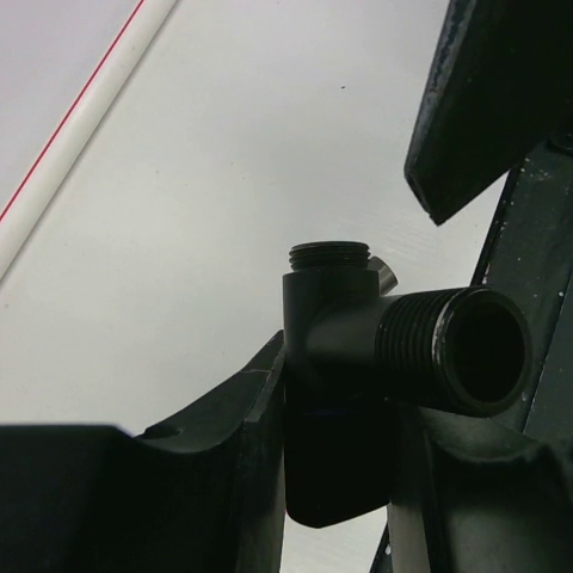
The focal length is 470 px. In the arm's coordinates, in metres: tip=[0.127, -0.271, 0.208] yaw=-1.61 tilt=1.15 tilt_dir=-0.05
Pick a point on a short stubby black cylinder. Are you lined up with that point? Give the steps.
Short stubby black cylinder: at (448, 351)
Going straight down, the gripper lands at: (336, 347)
Gap right in the picture ~ 0.015 m
Gap up in the picture ~ -0.012 m
Picture right, in the arm's axes = (cos(yaw), sin(yaw)) = (cos(-1.61), sin(-1.61)) = (-0.039, -0.999)
Picture up, in the arm's axes = (-sin(yaw), cos(yaw)) = (0.999, -0.039)
Move = gap right * picture right + gap up * picture up = 0.015 * (-0.039, -0.999) + (-0.012) * (0.999, -0.039) = (-0.013, -0.015) m
Target = tip + move = (0.127, -0.271) + (-0.013, -0.015) = (0.114, -0.286) m
Distance to move = sqrt((-0.013)**2 + (-0.015)**2) = 0.01985 m
Lined up (within 0.02 m)? 0.01985 < 0.02, so yes
